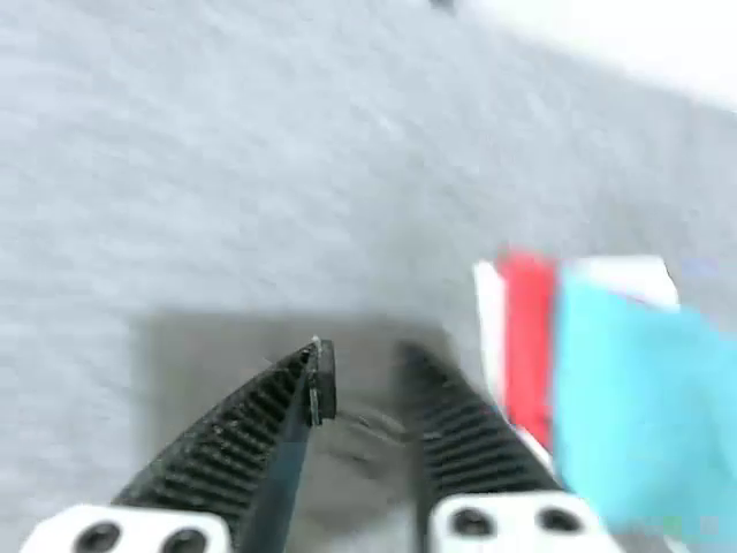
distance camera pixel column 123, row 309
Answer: 29.0 centimeters
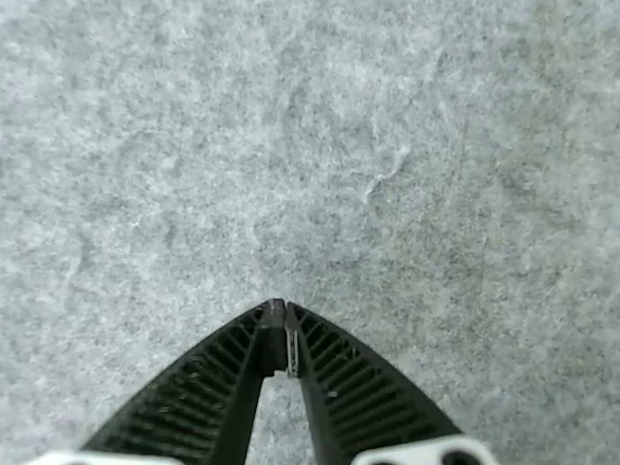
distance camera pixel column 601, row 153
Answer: 14.1 centimeters
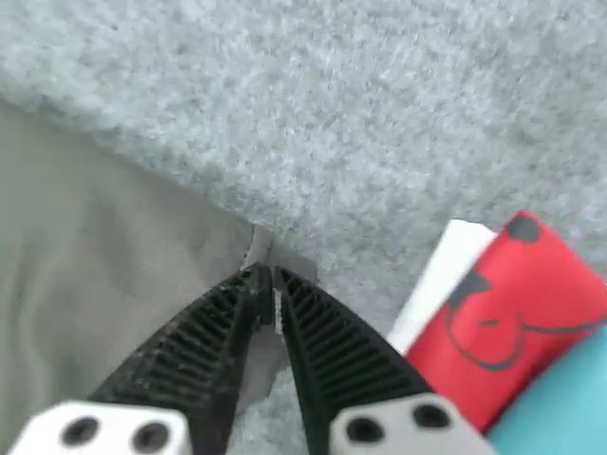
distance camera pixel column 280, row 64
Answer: 14.4 centimeters
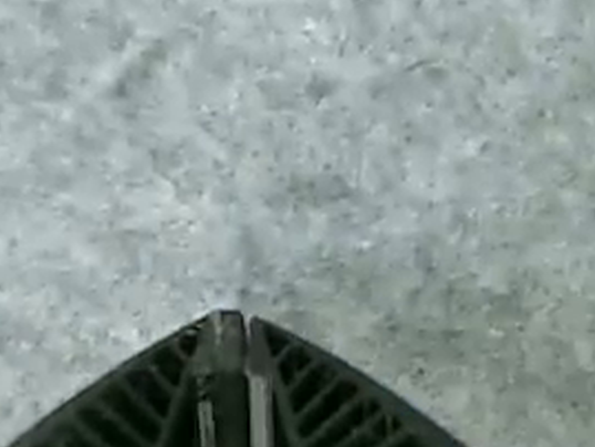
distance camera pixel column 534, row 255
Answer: 13.6 centimeters
